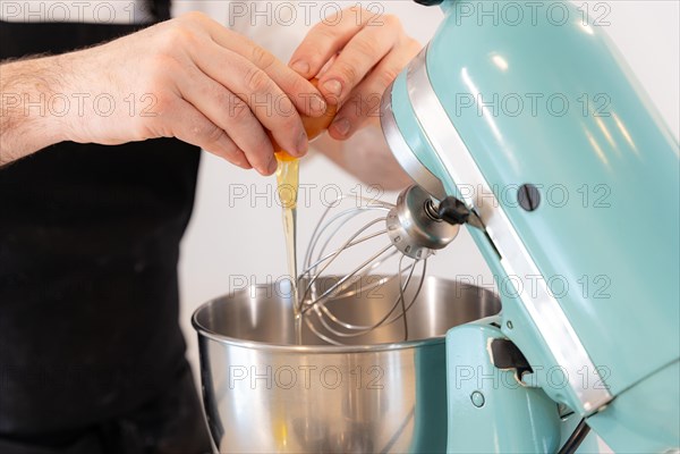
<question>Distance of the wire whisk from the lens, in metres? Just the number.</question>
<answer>0.864</answer>
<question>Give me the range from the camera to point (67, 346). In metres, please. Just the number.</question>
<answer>1.053</answer>
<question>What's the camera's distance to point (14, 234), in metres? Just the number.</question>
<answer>1.012</answer>
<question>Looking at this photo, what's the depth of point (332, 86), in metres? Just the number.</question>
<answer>0.825</answer>
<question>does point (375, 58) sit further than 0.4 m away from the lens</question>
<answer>yes</answer>
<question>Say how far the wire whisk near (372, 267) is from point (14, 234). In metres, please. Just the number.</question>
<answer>0.331</answer>
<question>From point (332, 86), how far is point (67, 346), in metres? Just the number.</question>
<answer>0.381</answer>
